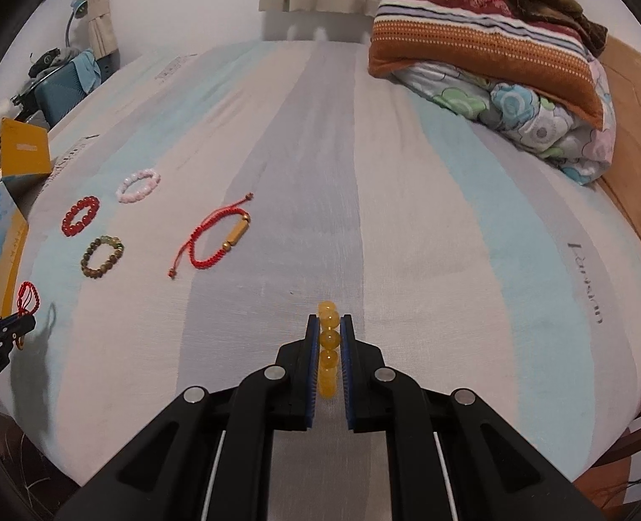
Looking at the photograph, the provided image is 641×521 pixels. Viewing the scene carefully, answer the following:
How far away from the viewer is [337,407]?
16.7 cm

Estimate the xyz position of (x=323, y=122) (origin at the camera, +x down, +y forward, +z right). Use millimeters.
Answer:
(-240, 406, 3)

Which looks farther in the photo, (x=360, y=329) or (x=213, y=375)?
(x=360, y=329)

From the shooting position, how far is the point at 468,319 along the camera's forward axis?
207 mm

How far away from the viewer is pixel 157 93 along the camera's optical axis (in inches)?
20.95

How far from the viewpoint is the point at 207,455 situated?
0.050 metres

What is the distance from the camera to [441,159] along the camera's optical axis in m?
0.367

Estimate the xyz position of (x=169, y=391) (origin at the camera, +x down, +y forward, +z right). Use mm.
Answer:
(103, 160, -121)

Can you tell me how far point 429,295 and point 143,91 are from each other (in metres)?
0.970

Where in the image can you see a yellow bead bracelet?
(328,348)

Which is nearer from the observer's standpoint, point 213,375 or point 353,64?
point 213,375

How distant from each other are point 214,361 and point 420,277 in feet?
0.637

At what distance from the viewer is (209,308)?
20.1 cm

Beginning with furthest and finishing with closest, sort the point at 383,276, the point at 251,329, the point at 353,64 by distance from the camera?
1. the point at 353,64
2. the point at 383,276
3. the point at 251,329

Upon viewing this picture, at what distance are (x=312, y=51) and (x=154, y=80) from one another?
1.891ft

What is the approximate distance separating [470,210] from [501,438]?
31.5 centimetres

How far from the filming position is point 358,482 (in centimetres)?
13.4

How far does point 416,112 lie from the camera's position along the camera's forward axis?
49.0 centimetres
